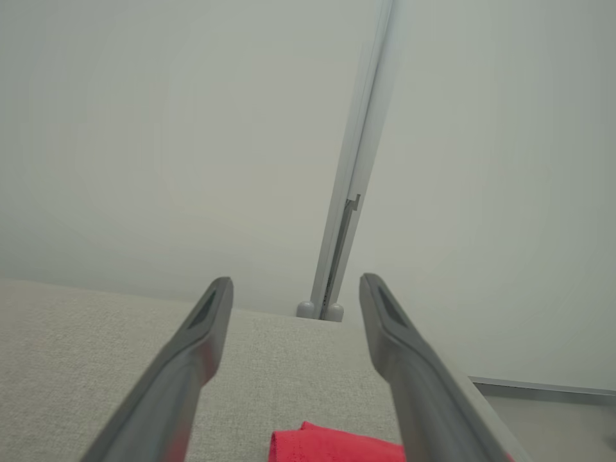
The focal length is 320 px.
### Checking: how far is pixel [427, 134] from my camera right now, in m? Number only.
0.636

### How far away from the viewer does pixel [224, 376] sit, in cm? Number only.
28.4

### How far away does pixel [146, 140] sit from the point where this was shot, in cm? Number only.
61.4

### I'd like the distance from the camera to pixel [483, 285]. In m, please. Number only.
0.737

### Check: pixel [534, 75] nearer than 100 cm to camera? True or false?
True

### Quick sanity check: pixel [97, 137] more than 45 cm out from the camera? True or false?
True

